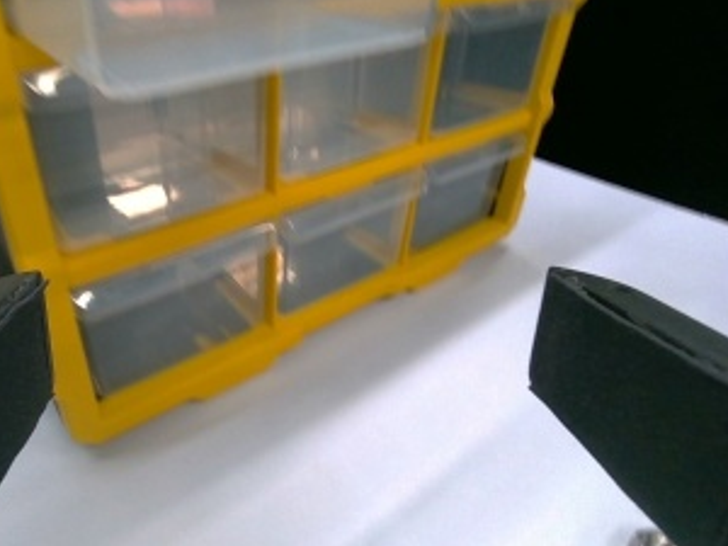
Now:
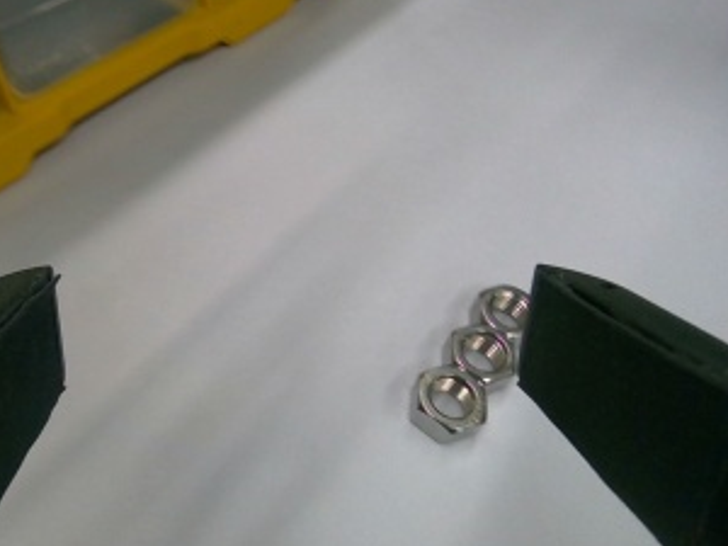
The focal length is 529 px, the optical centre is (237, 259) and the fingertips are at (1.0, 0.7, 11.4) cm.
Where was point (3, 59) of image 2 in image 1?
[275, 291]
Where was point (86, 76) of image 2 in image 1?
[320, 307]
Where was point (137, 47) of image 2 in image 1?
[353, 290]
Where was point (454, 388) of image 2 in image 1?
out of view
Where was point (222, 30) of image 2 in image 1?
[410, 282]
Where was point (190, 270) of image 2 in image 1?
[394, 466]
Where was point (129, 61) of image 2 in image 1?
[348, 300]
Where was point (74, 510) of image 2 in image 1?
out of view
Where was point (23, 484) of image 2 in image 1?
out of view
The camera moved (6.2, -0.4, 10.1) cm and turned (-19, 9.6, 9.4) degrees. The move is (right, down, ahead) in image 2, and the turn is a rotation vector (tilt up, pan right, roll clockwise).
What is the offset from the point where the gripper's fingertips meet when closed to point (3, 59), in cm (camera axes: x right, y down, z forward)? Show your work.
In image 1: (275, 291)
Lens distortion: small
Without the rotation = (275, 291) rotated by (19, -9.6, -9.4) degrees = (175, 113)
Parallax in x = 175 - 3 = 172 px
Pixels from centre = 175 - 237 = -62 px
Depth = (focal length × move right - pixels from centre × move ahead) / parallax = (529 × 6.2 - (-62) × 10.1) / 172 = (3279.8 - (-626.2)) / 172 = 3906 / 172 = 22.7 cm
Right of the camera = (x - centre x) × depth / focal length = (3 - 237) × 22.7 / 529 = -10.0 cm
Down from the camera = (y - centre y) × depth / focal length = (59 - 259) × 22.7 / 529 = -8.6 cm
Offset = (right, down, depth) - fingertips = (-10.0, -8.6, 22.7) - (1.0, 0.7, 11.4) = (-11.0, -9.3, 11.3) cm
Between the fingers? no
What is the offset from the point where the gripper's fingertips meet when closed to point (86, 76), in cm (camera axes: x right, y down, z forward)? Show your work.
In image 1: (320, 307)
Lens distortion: small
Without the rotation = (320, 307) rotated by (19, -9.6, -9.4) degrees = (223, 123)
Parallax in x = 223 - 86 = 137 px
Pixels from centre = 223 - 237 = -14 px
Depth = (focal length × move right - pixels from centre × move ahead) / parallax = (529 × 6.2 - (-14) × 10.1) / 137 = (3279.8 - (-141.4)) / 137 = 3421.2 / 137 = 25.0 cm
Right of the camera = (x - centre x) × depth / focal length = (86 - 237) × 25.0 / 529 = -7.1 cm
Down from the camera = (y - centre y) × depth / focal length = (76 - 259) × 25.0 / 529 = -8.6 cm
Offset = (right, down, depth) - fingertips = (-7.1, -8.6, 25.0) - (1.0, 0.7, 11.4) = (-8.1, -9.3, 13.6) cm
Between the fingers? no
